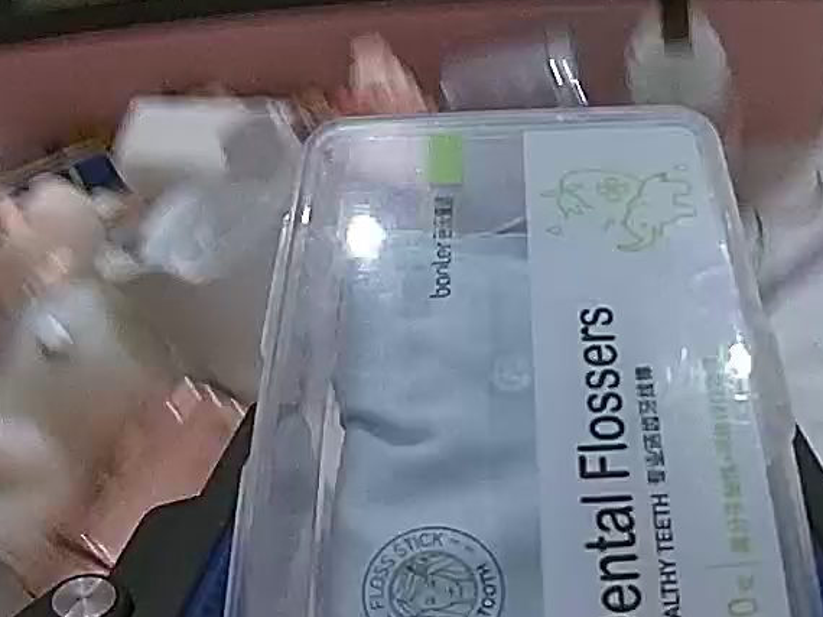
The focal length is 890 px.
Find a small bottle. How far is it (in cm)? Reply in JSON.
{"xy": [679, 62], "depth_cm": 19.0}
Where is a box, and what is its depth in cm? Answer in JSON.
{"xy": [527, 571], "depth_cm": 7.9}
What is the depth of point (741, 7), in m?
0.220
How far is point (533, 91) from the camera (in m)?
0.194
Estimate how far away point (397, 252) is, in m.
0.105
